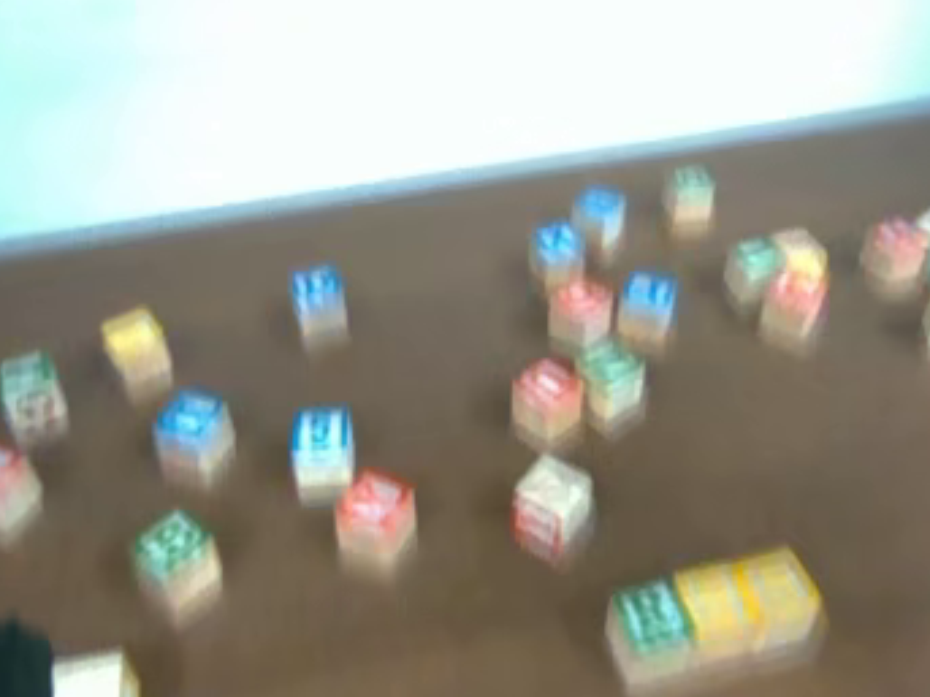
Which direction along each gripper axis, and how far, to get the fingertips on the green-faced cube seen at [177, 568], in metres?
left 0.145, down 0.204, forward 0.255

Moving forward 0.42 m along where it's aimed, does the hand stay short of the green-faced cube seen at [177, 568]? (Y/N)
N

